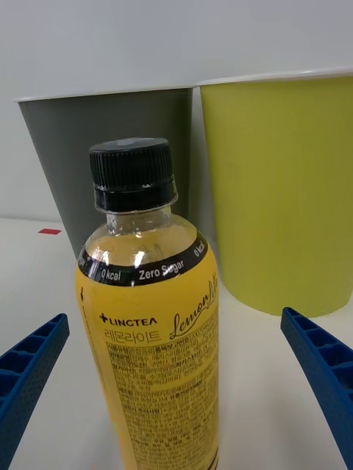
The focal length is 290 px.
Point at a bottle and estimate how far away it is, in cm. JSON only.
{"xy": [151, 316], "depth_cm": 10.2}
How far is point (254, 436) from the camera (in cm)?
20.2
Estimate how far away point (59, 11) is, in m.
0.406
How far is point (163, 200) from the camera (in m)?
0.103
